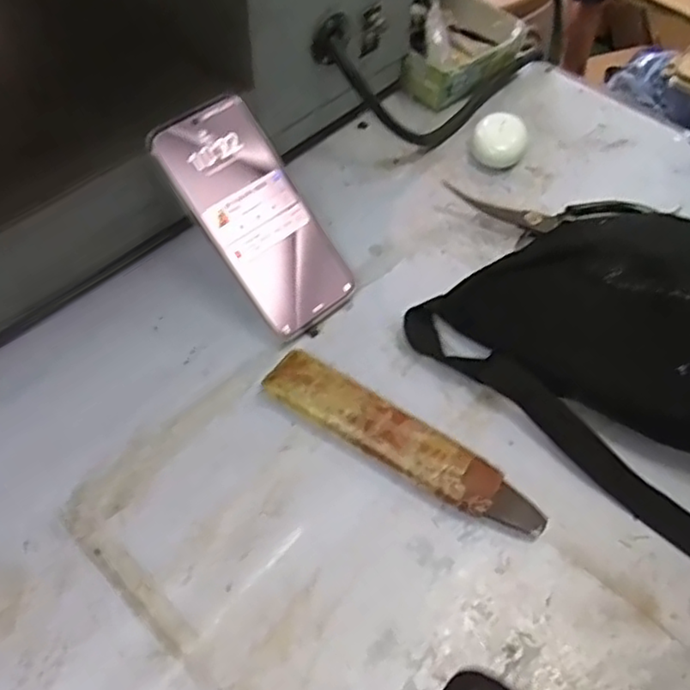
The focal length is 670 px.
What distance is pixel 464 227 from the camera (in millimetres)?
535

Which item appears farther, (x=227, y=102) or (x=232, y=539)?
(x=227, y=102)

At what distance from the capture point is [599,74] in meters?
1.92

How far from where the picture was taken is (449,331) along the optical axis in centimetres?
46.8

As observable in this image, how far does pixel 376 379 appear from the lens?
1.479ft

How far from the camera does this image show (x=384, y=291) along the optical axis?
1.623ft

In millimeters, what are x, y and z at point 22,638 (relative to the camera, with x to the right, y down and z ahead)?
(-170, 155, 352)

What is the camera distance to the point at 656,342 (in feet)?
1.36

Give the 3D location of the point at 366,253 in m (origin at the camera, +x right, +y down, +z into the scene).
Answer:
(0.016, -0.071, 0.520)

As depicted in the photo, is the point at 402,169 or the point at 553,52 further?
the point at 553,52

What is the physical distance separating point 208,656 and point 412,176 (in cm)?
40.3

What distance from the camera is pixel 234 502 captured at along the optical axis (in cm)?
39.9

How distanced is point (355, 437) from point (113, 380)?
17.3cm

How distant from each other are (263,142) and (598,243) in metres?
0.24

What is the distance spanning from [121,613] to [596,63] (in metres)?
2.01

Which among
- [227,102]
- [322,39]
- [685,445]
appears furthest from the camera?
[322,39]

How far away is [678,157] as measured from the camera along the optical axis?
58.2 cm

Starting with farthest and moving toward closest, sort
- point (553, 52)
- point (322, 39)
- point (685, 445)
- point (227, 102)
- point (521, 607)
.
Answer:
point (553, 52), point (322, 39), point (227, 102), point (685, 445), point (521, 607)

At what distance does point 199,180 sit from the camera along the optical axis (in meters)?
0.44

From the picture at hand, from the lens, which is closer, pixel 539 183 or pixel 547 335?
pixel 547 335

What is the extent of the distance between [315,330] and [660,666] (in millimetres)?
286

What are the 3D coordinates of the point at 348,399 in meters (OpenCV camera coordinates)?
(0.002, 0.035, 0.421)

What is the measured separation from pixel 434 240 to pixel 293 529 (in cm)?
25.4
